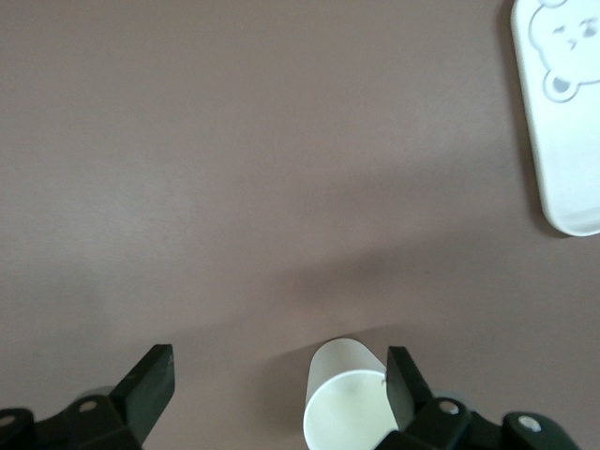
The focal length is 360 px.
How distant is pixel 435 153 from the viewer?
1.030 feet

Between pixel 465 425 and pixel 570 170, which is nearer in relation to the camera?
pixel 465 425

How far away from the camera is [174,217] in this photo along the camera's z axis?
30.9 centimetres

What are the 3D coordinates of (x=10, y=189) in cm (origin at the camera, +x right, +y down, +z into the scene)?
(-24.4, -3.3, 30.1)

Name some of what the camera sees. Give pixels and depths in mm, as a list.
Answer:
- cup [350,398]: 323 mm

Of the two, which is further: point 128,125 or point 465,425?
point 128,125

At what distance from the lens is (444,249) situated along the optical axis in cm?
32.1

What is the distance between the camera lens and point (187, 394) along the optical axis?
1.057ft

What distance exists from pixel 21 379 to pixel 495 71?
49.0 cm

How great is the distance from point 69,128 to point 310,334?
26.8 cm

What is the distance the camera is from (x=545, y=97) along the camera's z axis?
0.311 metres

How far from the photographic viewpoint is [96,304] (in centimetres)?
31.2

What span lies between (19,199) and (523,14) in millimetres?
451

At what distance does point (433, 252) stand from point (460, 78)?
152 millimetres

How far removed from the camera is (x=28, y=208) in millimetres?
303

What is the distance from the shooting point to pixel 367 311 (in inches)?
12.71

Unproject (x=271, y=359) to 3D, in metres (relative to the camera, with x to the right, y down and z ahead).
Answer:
(-0.028, 0.116, 0.323)
